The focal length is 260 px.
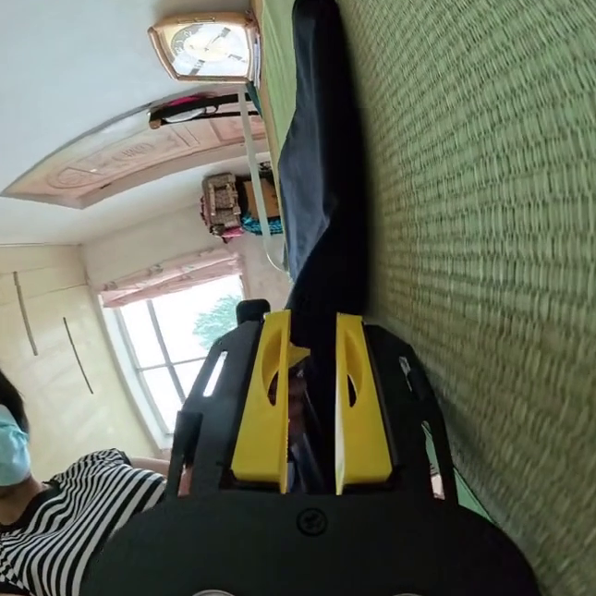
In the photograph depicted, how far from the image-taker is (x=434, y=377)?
0.355 ft

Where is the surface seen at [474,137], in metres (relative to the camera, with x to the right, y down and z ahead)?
(0.056, -0.054, 0.064)

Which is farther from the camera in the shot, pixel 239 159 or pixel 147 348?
pixel 147 348

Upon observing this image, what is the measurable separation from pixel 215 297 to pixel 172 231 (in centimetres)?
101.0

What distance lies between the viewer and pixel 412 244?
12.1 centimetres

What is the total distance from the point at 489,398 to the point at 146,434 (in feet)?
15.87

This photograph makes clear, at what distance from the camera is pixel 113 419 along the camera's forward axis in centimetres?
289.6

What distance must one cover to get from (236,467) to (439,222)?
0.370 ft

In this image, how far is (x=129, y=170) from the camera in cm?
175.5

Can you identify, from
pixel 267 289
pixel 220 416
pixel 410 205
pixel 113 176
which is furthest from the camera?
pixel 267 289

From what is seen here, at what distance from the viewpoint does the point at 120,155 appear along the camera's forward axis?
1.43m

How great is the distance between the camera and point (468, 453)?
78 mm

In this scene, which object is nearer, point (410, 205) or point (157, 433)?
point (410, 205)

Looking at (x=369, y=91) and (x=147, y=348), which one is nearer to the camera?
(x=369, y=91)

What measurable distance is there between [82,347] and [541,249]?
397.2 cm

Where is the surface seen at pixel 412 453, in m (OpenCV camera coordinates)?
(0.031, 0.042, 0.059)

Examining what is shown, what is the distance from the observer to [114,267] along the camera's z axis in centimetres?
301.6

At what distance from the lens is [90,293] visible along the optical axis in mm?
3027

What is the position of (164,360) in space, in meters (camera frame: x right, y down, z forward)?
(-2.001, 0.894, 3.538)

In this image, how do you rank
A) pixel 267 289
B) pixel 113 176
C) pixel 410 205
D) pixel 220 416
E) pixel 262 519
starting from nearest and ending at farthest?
pixel 262 519, pixel 220 416, pixel 410 205, pixel 113 176, pixel 267 289

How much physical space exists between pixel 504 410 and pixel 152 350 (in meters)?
4.15

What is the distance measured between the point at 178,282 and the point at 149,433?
2.60m

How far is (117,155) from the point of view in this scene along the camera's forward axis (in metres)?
1.40
